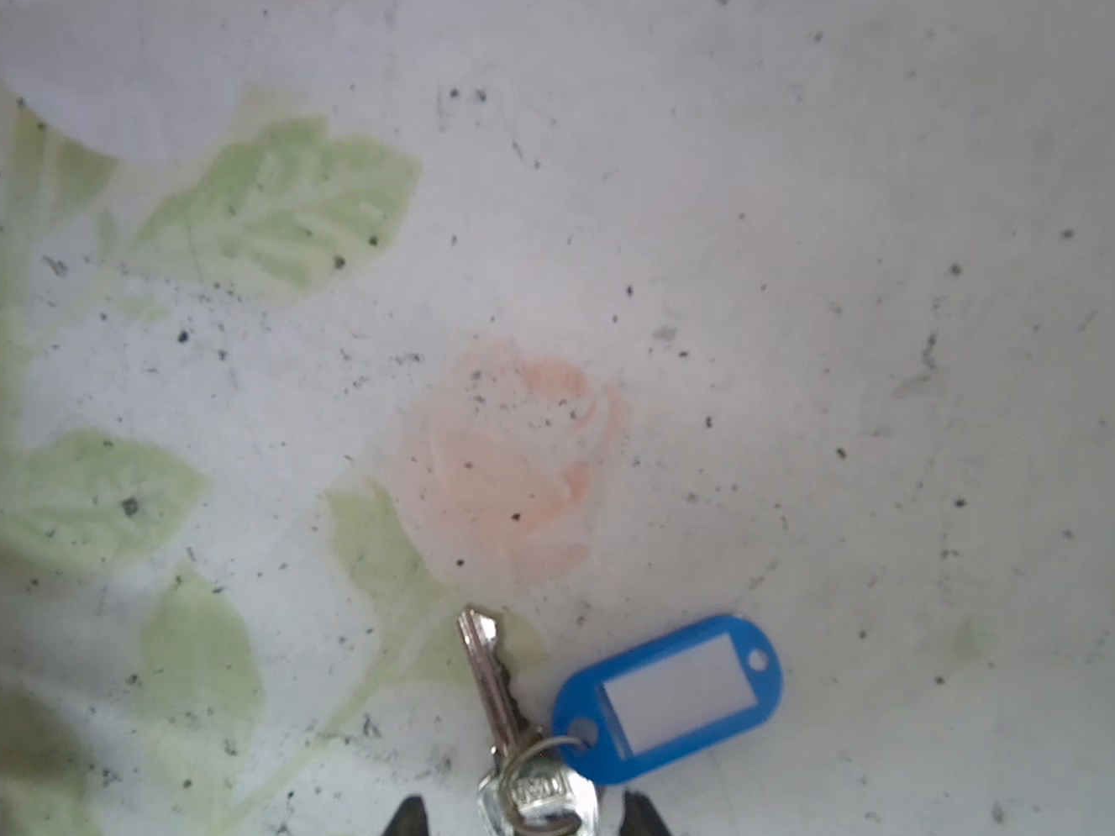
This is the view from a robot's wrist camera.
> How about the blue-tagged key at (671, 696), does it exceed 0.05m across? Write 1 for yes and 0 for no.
0
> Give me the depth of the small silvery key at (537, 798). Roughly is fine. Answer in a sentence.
The camera sees the small silvery key at (537, 798) at a depth of 0.12m.
